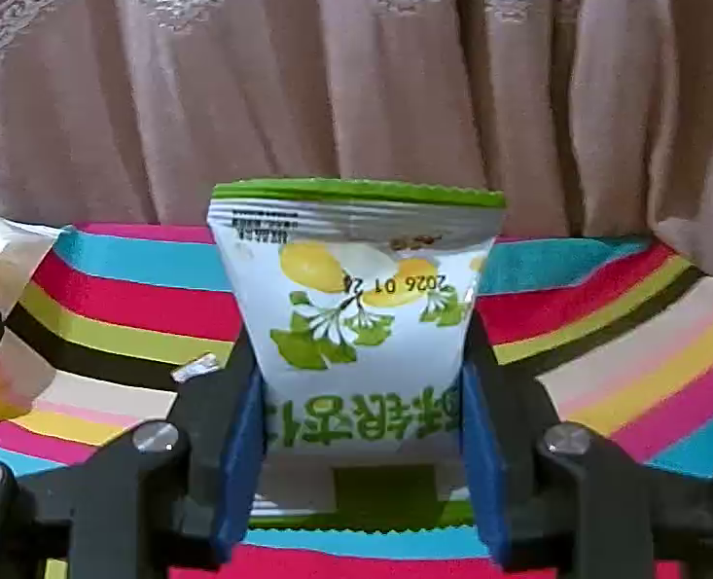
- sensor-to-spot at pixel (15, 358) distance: 67 cm
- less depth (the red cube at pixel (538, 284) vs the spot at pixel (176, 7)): Not in frame
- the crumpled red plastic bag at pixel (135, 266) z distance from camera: No crumpled red plastic bag in view
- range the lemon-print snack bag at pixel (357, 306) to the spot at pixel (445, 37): 59 cm
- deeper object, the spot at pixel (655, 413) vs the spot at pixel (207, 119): The spot at pixel (207, 119)
